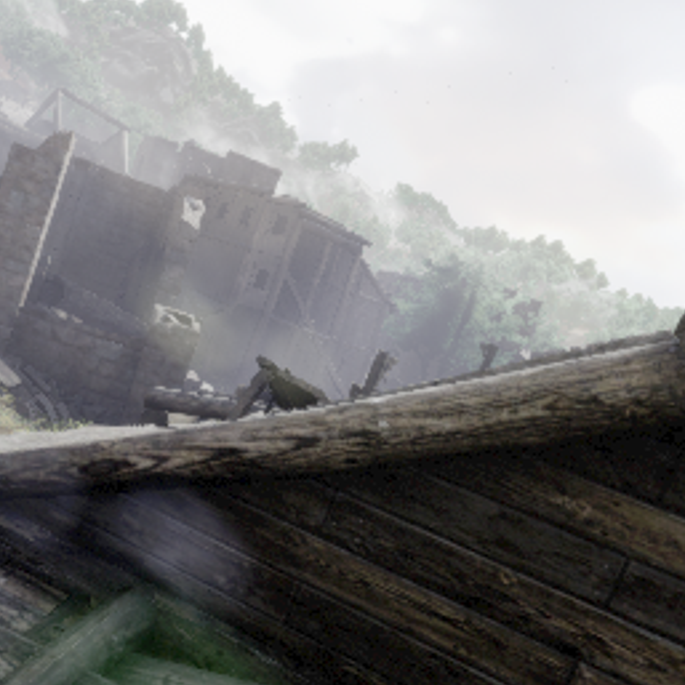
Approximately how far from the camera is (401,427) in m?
4.64

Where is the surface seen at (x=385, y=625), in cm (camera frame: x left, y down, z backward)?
(-22, 162, -488)

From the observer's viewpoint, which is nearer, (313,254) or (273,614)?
(273,614)

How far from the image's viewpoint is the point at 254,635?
5076 millimetres

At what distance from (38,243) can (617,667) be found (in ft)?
62.9

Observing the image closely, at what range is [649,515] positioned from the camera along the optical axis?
453cm

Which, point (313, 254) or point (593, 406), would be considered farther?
point (313, 254)

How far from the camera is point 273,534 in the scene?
16.5ft

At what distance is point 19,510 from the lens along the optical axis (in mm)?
5479

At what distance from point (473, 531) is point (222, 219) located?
41.8 metres

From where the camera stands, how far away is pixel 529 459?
4661mm

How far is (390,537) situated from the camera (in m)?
4.85

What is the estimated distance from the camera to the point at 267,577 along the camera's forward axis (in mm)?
5041

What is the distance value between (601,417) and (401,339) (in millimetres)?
58901

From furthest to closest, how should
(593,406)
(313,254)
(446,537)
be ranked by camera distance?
(313,254), (446,537), (593,406)

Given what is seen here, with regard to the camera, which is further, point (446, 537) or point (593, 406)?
point (446, 537)

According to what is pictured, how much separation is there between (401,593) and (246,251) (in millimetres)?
38912

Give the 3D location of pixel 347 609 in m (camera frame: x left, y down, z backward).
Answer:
(-0.01, 1.56, -4.93)

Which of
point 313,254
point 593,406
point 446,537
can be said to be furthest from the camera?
point 313,254

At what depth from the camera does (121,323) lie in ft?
88.6

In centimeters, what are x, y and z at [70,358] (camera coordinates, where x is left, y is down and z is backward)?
(723, 41, -2175)

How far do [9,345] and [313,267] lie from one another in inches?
1109

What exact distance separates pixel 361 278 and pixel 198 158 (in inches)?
815
